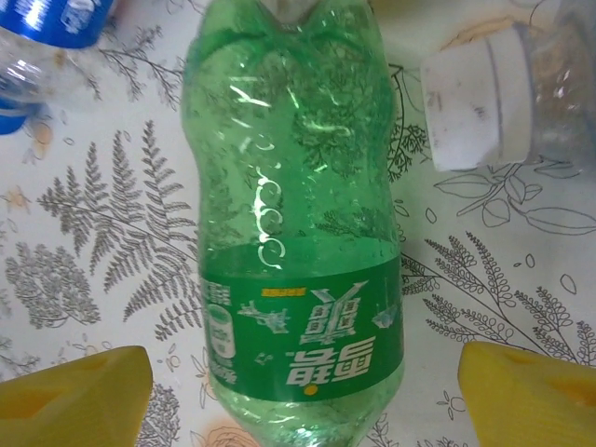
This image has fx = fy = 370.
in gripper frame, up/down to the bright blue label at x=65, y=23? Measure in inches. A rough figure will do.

up by 3 inches

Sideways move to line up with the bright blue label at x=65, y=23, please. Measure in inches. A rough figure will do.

left by 3 inches

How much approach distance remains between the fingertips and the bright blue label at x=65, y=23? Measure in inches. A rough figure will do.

3 inches

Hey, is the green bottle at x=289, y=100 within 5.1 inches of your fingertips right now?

yes

